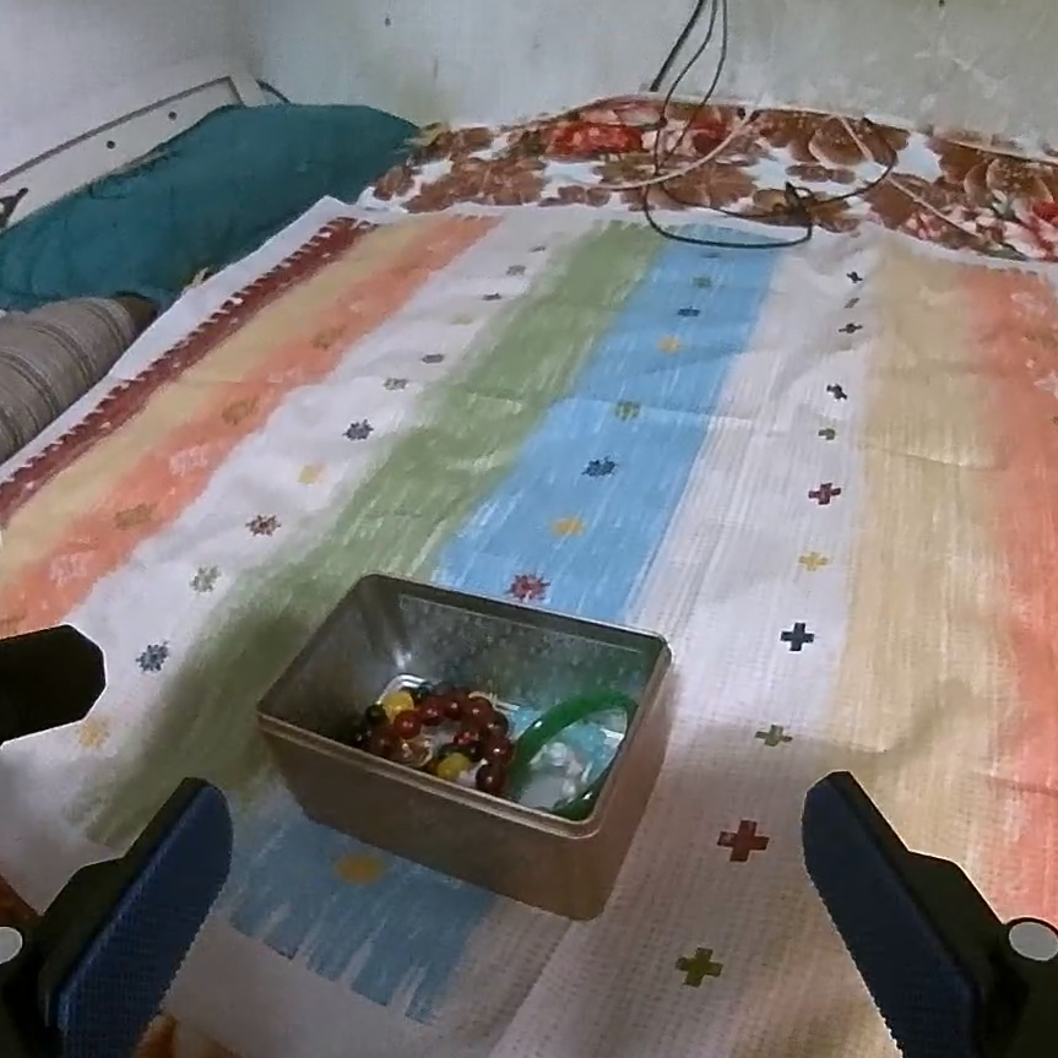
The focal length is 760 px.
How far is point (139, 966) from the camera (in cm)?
7.7
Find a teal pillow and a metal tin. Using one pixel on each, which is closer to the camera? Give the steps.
Teal pillow: pixel (227, 182), depth ≈ 86.0 cm
Metal tin: pixel (391, 630), depth ≈ 35.2 cm
Compare the depths: 35.2 < 86.0
Closer: metal tin
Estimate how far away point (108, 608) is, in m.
0.430
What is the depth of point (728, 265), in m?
0.675
